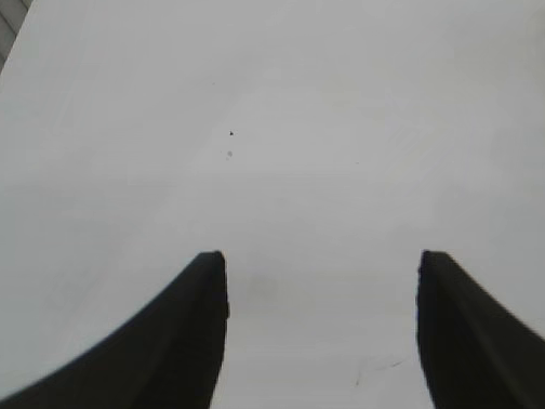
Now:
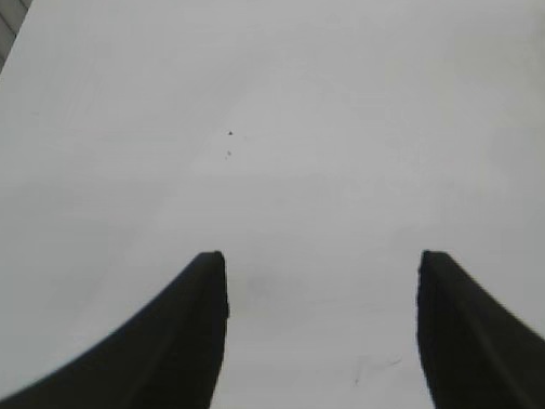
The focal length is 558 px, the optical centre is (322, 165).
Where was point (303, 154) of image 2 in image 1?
[303, 153]
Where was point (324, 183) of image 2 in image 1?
[325, 183]
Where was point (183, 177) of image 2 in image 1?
[183, 177]
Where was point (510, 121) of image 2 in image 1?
[512, 121]
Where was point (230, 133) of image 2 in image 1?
[231, 134]
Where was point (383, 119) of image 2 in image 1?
[384, 119]
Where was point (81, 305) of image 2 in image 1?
[80, 305]
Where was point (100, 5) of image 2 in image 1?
[100, 5]
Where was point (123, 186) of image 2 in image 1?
[123, 186]
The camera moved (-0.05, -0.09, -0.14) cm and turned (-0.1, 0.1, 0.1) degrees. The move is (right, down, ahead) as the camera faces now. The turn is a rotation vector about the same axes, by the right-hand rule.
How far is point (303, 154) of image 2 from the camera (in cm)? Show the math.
Match in image 1: (303, 153)
Lens distortion: small
With the camera's turn undone = (303, 153) rotated by (0.1, -0.1, -0.1) degrees = (302, 152)
Shift in y = 152 - 154 = -2 px, too small to triangulate
Estimated depth ≈ 41.8 cm
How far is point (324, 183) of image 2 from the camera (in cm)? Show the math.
Match in image 1: (325, 183)
Lens distortion: small
With the camera's turn undone = (325, 183) rotated by (0.1, -0.1, -0.1) degrees = (324, 182)
Shift in y = 182 - 183 = -1 px, too small to triangulate
Estimated depth ≈ 40.3 cm
